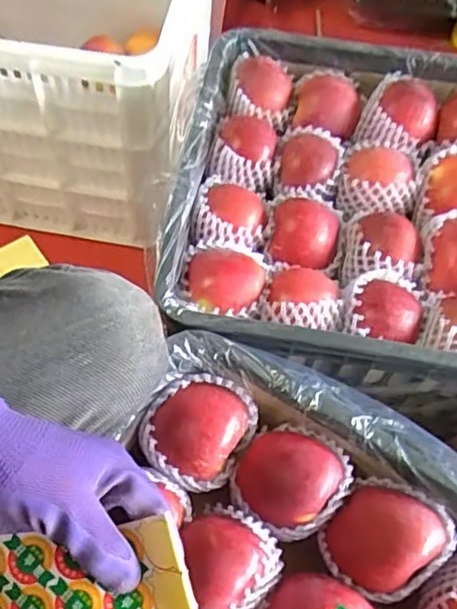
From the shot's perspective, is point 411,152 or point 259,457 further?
point 411,152

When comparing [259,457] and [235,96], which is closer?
[259,457]

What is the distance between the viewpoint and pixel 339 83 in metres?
0.692

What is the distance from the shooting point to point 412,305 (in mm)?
554

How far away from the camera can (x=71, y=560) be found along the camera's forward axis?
0.991 ft

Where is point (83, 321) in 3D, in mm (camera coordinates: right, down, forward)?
(-95, 13, 375)

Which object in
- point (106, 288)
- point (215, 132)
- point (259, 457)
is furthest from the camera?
point (215, 132)

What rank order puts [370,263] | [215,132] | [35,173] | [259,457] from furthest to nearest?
[35,173], [215,132], [370,263], [259,457]

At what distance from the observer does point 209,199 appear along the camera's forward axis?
0.586 meters

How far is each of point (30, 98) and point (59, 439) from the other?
512 millimetres

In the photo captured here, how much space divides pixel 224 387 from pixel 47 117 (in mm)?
432

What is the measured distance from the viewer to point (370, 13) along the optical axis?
1147 mm

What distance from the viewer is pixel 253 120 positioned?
2.129ft

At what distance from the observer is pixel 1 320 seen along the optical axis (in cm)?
37.1

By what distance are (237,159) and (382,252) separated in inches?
6.75

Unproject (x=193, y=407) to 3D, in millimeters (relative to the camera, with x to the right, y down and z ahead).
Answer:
(-30, 85, 462)

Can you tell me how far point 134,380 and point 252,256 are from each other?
22.6 centimetres

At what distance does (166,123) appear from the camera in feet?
2.435

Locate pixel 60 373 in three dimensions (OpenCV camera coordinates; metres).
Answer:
(-0.108, 0.045, 0.363)

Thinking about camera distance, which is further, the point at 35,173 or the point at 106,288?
the point at 35,173

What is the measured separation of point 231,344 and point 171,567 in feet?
0.760

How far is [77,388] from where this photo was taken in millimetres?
367

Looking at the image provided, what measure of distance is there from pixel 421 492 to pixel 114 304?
0.277 m
